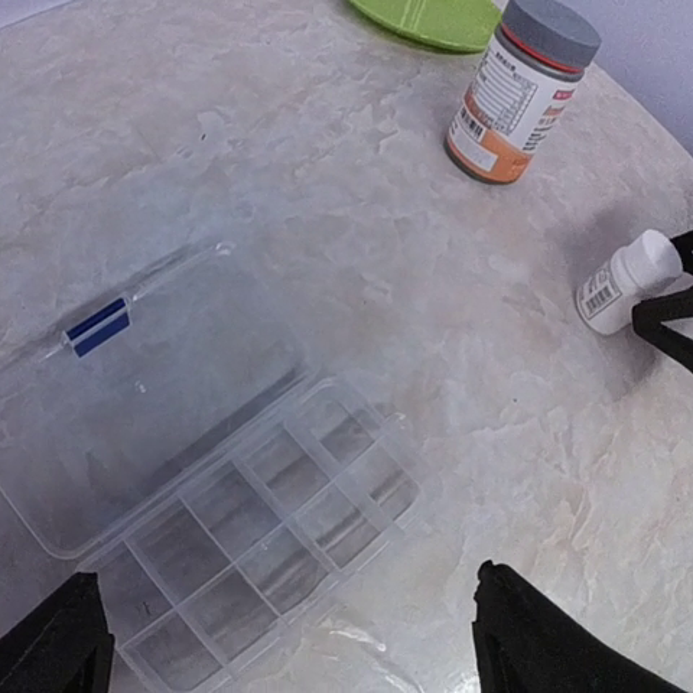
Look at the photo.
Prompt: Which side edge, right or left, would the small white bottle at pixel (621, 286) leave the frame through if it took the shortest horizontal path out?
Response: right

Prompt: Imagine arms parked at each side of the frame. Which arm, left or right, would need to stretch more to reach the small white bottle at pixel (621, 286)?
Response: left

